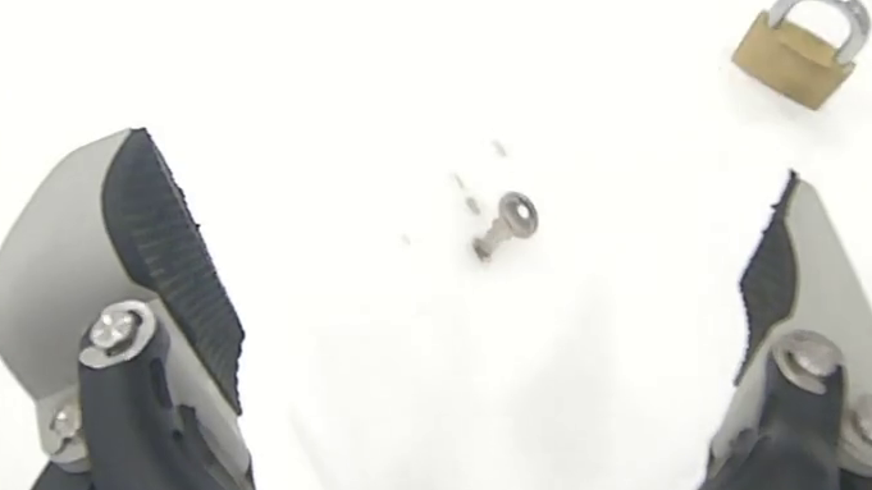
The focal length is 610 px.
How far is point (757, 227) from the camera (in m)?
0.254
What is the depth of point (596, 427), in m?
0.227
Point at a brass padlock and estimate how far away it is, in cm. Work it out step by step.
Pixel: (775, 50)
Edge pixels: (766, 12), (853, 65)
Span in the image = √((853 - 766)² + (65 - 12)²) = 102 px
Real span ≈ 4.1 cm
Distance from the camera = focal length × real span / span in the image = 610 × 4.1 / 102 = 24.5 cm
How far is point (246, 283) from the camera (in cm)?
25.4
